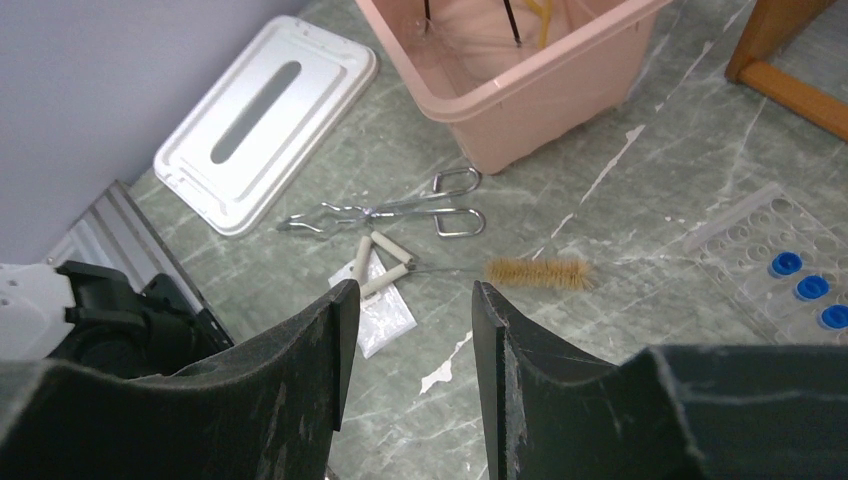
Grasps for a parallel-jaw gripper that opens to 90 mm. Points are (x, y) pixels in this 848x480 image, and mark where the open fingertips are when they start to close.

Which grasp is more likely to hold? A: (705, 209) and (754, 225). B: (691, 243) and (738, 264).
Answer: A

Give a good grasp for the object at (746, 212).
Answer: [[722, 201], [749, 232]]

